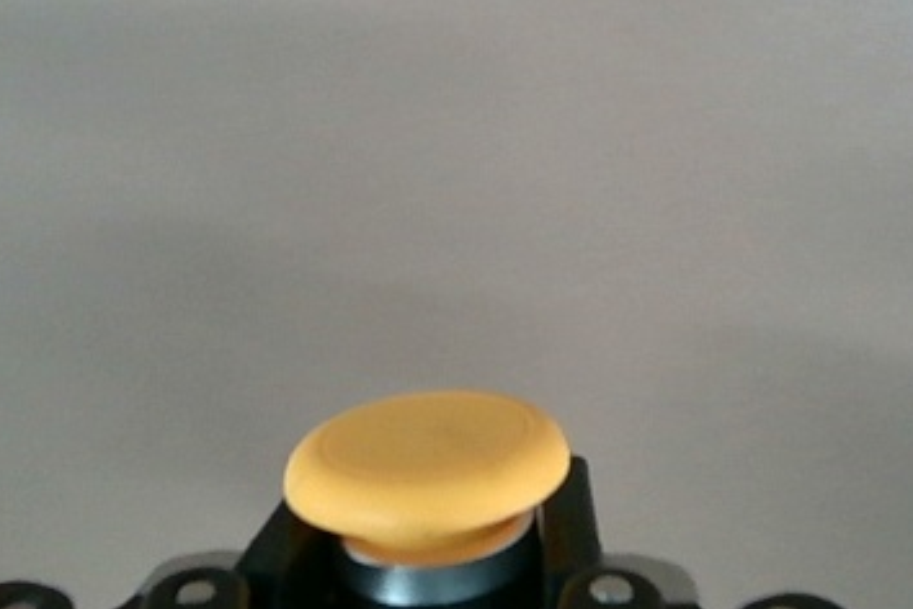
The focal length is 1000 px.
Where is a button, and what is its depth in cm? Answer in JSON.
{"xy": [424, 478], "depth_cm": 12.1}
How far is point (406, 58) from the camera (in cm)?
27.4
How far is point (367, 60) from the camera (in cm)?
27.5
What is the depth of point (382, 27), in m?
0.27
